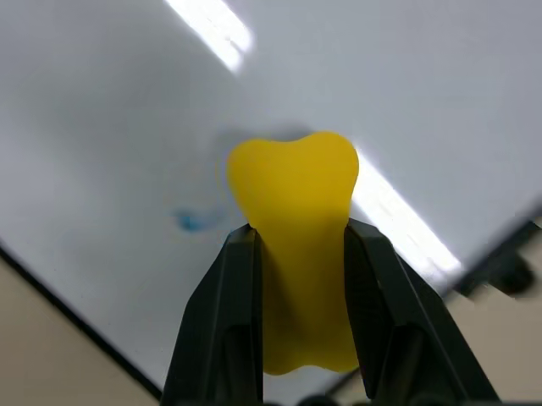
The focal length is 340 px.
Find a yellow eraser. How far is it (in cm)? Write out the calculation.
Location: (292, 178)
Edge pixels: (291, 141), (301, 366)
Size in the image = sqrt((301 - 291)**2 + (366 - 141)**2) = 225 px
True size ~ 6.2 cm
Depth = focal length * true size / size in the image = 340 * 6.2 / 225 = 9.4 cm
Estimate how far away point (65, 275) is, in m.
0.10
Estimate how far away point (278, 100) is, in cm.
10.5
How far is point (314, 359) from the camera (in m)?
0.09
